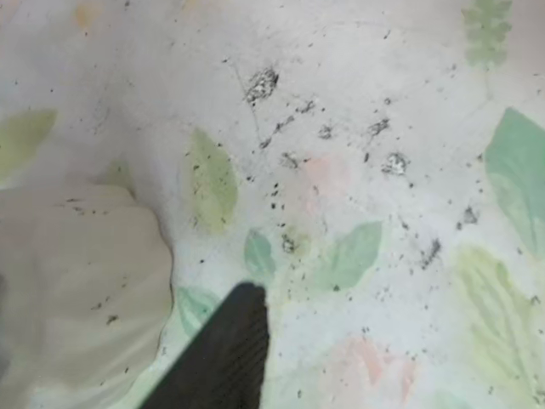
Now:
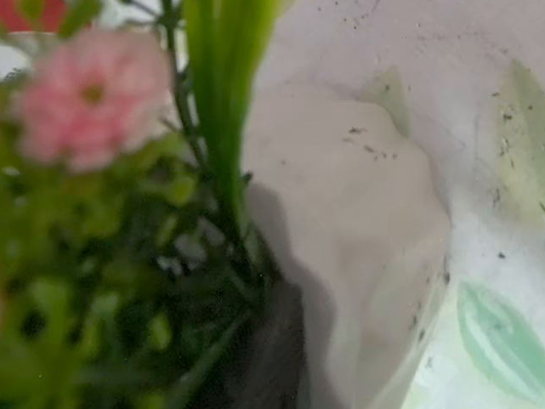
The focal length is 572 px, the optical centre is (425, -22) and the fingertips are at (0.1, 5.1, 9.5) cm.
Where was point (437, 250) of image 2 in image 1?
[165, 272]
